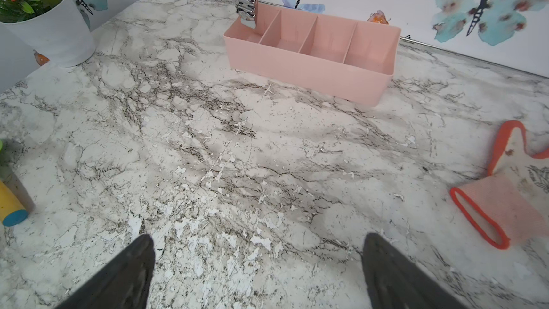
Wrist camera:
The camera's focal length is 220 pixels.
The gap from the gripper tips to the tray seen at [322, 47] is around 41 cm.
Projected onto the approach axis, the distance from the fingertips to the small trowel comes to 15 cm.
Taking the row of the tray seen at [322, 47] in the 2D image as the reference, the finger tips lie below it.
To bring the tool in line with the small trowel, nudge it left.
